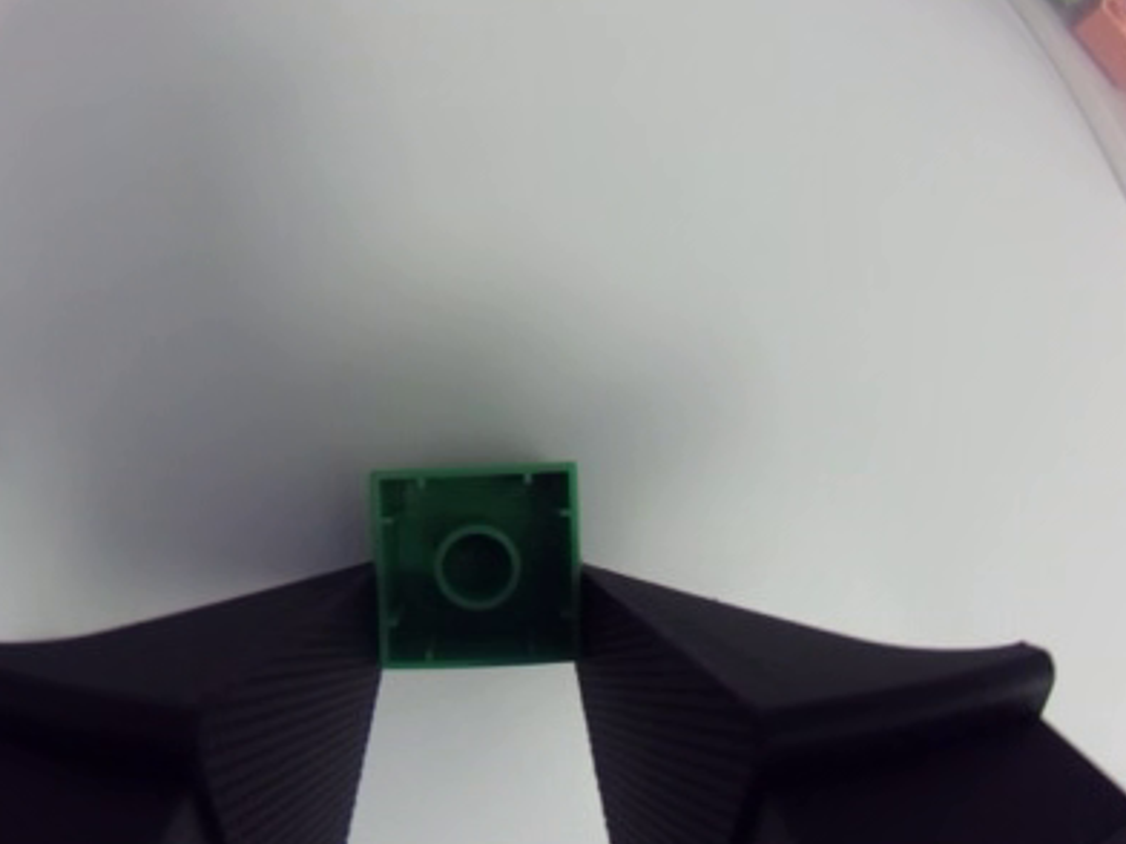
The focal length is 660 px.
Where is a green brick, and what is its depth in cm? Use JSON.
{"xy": [472, 523], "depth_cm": 9.8}
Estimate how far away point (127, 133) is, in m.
0.126
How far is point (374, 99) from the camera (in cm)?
12.6
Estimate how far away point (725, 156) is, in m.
0.125
